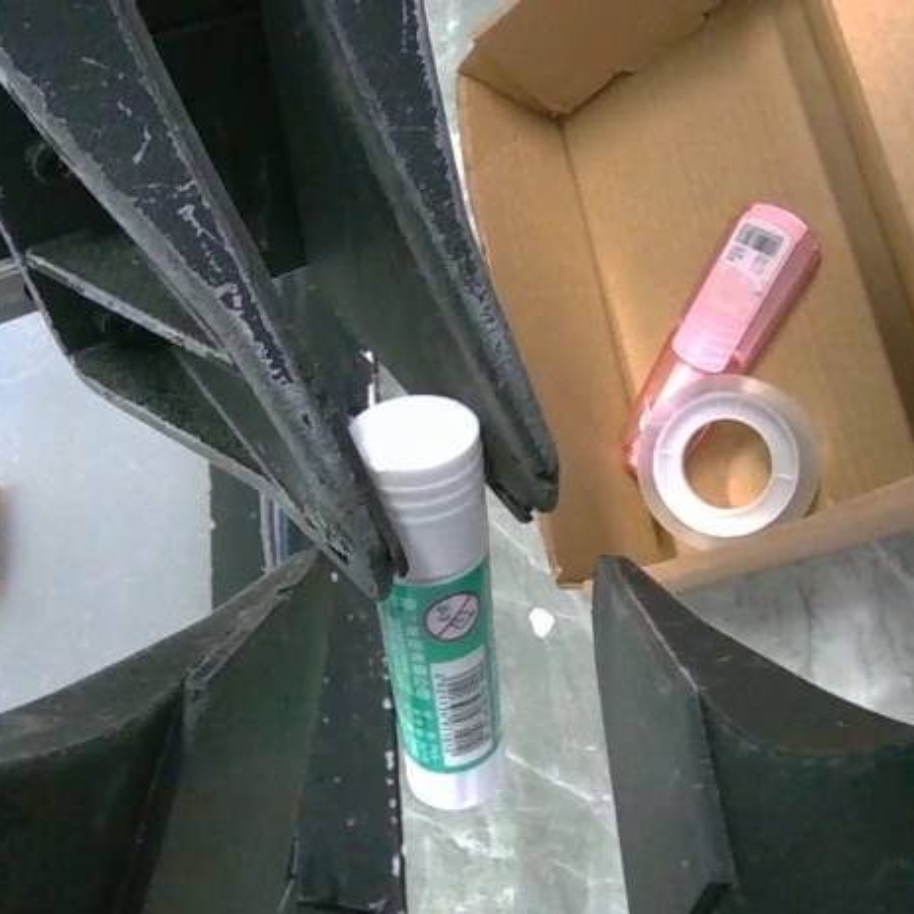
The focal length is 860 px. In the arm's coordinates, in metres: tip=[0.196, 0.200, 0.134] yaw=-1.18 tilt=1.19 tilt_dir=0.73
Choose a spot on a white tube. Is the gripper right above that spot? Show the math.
White tube: at (413, 433)
Spot straight below the gripper: (756, 601)
Gap right in the picture ≈ 0.016 m (measured in the arm's xy plane; from this camera angle, the point appears left of the landing spot)
Gap up in the picture ≈ 0.018 m
Picture right, in the arm's axes = (cos(yaw), sin(yaw)) = (cos(-1.18), sin(-1.18)) = (0.381, -0.925)
Picture up, in the arm's axes = (-sin(yaw), cos(yaw)) = (0.925, 0.381)
Move = gap right × picture right + gap up × picture up = 0.016 × (0.381, -0.925) + 0.018 × (0.925, 0.381) = (0.023, -0.008) m
Target = tip + move = (0.196, 0.200) + (0.023, -0.008) = (0.219, 0.192) m
Length of the move = √(0.023² + (-0.008)²) = 0.024 m
Lined up (within 0.02 m)? 0.024 ≥ 0.02, so no
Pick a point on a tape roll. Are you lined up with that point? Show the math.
Tape roll: at (715, 399)
Spot straight below the gripper: (756, 601)
Gap right in the picture ≈ 0.000 m
Gap up in the picture ≈ 0.055 m
Picture right, in the arm's axes = (cos(yaw), sin(yaw)) = (cos(-1.18), sin(-1.18)) = (0.381, -0.925)
Picture up, in the arm's axes = (-sin(yaw), cos(yaw)) = (0.925, 0.381)
Move = gap right × picture right + gap up × picture up = 0.000 × (0.381, -0.925) + 0.055 × (0.925, 0.381) = (0.051, 0.021) m
Target = tip + move = (0.196, 0.200) + (0.051, 0.021) = (0.247, 0.221) m
Length of the move = √(0.051² + 0.021²) = 0.055 m
Lined up (within 0.02 m)? 0.055 ≥ 0.02, so no
